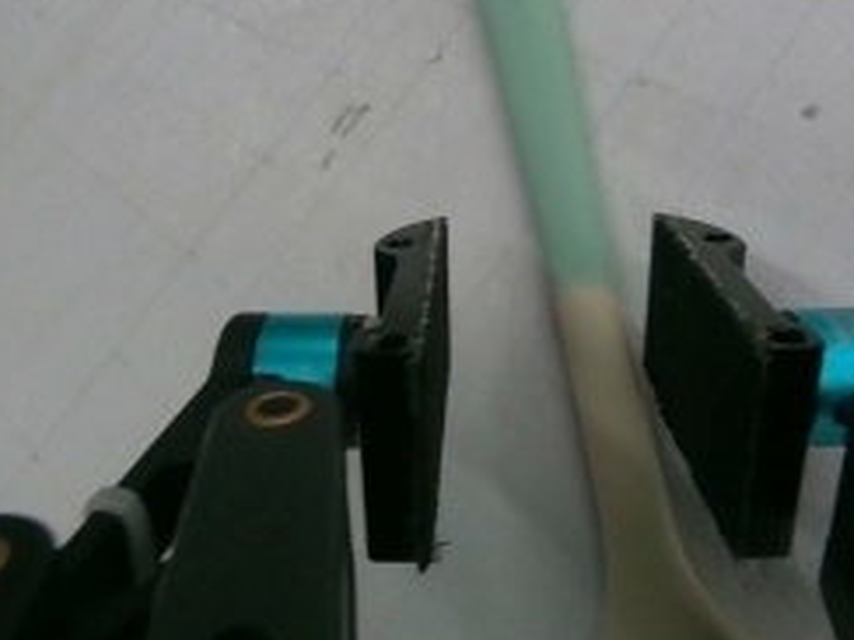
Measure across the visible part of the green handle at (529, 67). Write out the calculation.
Actual size ≈ 1.4 cm
Edge pixels: (498, 75), (573, 58)
Size in pixels = √((573 - 498)² + (75 - 58)²) = 77 px
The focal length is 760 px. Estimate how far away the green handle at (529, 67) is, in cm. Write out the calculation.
Depth = focal length · actual size / size in pixels = 760 · 1.4 / 77 = 13.8 cm
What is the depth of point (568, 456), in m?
0.11
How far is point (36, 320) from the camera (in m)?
0.16
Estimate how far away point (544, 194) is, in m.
0.12
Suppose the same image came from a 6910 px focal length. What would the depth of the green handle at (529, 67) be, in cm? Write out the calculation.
Depth = focal length · actual size / size in pixels = 6910 · 1.4 / 77 = 125.6 cm
